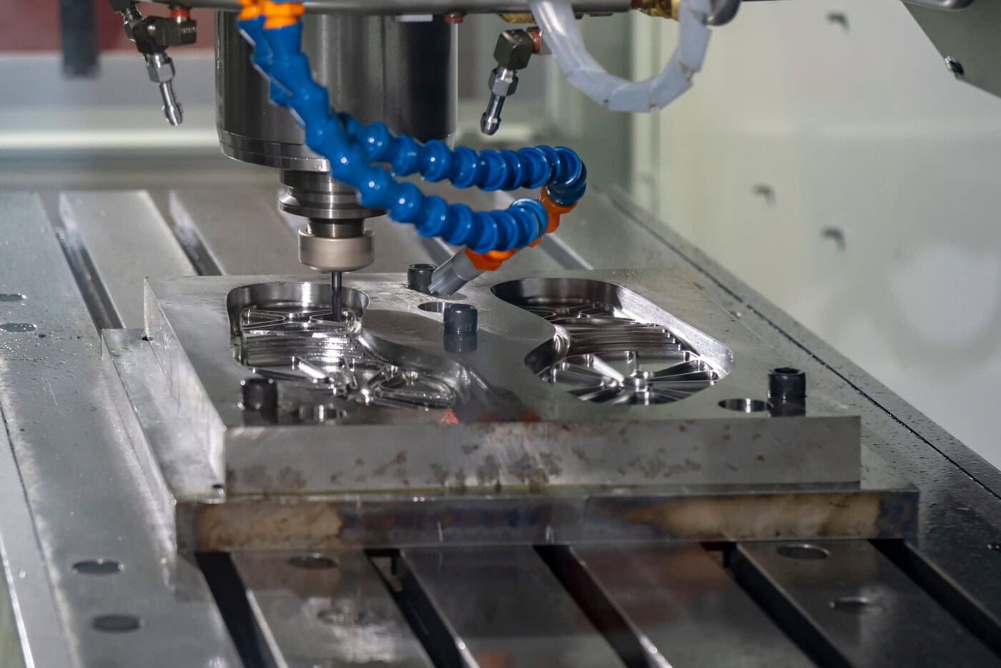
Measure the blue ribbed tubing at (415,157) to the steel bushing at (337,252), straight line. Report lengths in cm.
12cm
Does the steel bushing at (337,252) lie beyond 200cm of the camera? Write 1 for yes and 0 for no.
0
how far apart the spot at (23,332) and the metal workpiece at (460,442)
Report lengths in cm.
41cm
